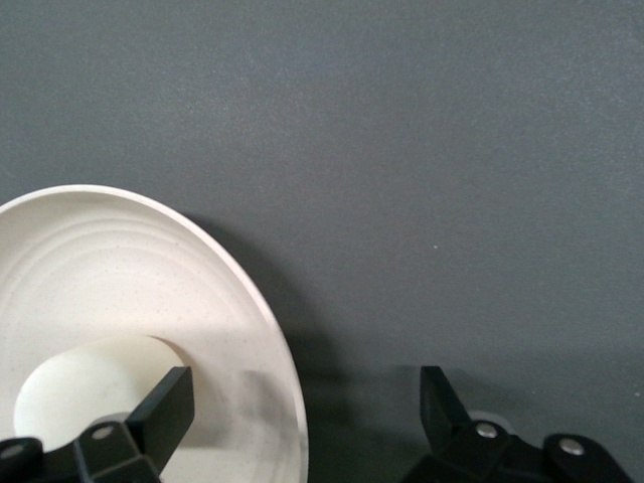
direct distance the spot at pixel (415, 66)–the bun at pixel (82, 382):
7 inches
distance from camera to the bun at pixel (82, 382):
5 inches
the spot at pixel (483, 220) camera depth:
6 inches
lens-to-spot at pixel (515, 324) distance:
6 inches
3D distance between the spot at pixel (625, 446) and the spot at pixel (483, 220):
4 inches
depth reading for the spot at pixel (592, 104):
6 inches
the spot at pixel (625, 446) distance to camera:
6 inches
